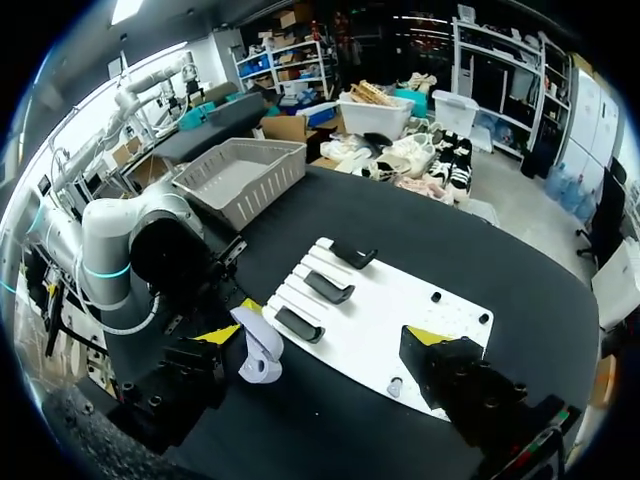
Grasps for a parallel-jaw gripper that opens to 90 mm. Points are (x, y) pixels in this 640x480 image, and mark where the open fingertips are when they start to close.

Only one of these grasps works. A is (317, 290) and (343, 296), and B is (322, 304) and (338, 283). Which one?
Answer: B

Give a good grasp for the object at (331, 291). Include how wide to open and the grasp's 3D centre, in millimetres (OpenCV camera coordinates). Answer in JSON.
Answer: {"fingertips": [[320, 305], [337, 280]], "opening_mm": 43, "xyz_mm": [7, 55, 275]}

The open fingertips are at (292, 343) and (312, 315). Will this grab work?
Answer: Yes

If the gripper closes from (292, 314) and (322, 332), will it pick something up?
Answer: No

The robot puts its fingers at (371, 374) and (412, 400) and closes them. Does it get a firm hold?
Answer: Yes

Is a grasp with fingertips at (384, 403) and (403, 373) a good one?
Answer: Yes

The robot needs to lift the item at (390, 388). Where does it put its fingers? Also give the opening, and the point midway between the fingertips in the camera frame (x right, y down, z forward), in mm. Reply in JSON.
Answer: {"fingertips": [[375, 384], [406, 389]], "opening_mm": 37, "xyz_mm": [74, 152, 191]}

